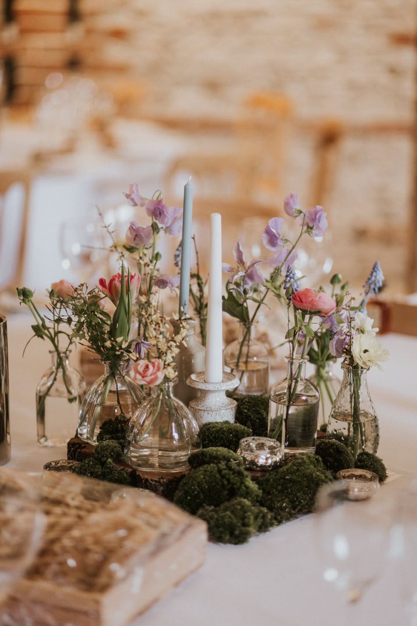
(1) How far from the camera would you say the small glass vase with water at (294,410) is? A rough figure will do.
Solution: 1.5 metres.
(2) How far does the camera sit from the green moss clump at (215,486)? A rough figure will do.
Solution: 1.3 metres.
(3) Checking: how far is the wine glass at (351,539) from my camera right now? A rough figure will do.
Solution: 1.1 metres.
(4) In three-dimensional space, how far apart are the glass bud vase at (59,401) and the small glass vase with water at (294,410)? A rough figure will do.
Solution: 0.3 metres.
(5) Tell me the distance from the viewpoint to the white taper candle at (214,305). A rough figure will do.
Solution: 1.4 metres.
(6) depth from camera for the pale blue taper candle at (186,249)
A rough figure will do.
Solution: 1.5 metres.
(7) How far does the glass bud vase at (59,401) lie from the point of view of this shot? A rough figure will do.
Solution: 1.6 metres.
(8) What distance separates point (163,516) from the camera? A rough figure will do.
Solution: 1.2 metres.
